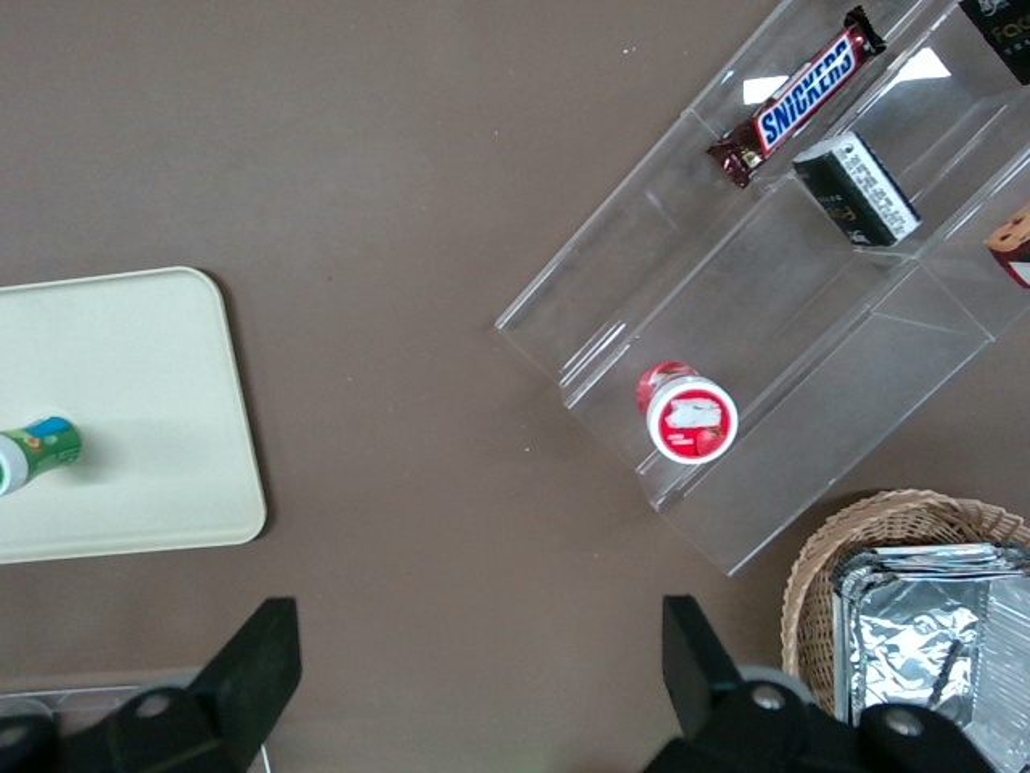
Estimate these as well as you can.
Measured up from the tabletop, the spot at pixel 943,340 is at 0.147 m.
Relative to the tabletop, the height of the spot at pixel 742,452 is 0.150 m.
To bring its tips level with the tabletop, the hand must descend 0.410 m.
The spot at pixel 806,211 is 0.085 m above the tabletop.
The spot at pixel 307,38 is 0.000 m above the tabletop.
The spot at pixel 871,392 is 0.147 m above the tabletop.
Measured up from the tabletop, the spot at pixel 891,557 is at 0.064 m.
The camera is 0.550 m above the tabletop.
